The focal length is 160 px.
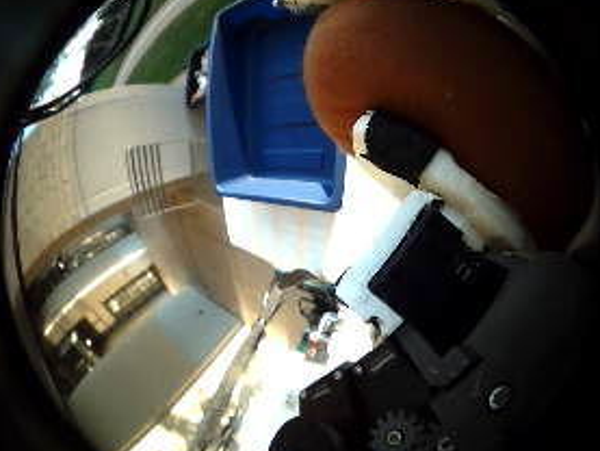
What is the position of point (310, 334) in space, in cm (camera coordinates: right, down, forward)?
(5.0, 51.3, 68.0)

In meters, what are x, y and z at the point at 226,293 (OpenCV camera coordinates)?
(-1.294, 1.194, 2.606)

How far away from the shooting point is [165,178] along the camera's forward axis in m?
1.04

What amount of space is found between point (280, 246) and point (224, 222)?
1594 mm

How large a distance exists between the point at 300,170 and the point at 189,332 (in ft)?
12.51

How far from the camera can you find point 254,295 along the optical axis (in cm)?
216.8

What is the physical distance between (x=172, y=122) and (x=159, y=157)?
1.267 feet

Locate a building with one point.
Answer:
[109, 298]

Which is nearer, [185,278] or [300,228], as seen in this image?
[300,228]

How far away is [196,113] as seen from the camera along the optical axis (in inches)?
43.34

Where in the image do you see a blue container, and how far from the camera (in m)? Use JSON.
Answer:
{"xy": [271, 113], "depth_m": 0.277}

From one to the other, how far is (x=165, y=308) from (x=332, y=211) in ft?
14.69

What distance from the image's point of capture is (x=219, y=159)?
27.6 centimetres

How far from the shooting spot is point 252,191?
25.8cm

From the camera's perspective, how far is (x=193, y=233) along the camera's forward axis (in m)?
2.27

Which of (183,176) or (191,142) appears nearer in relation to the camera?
(191,142)

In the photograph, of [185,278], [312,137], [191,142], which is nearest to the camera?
[312,137]

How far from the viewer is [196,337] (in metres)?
2.44

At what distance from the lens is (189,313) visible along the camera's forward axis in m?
2.85
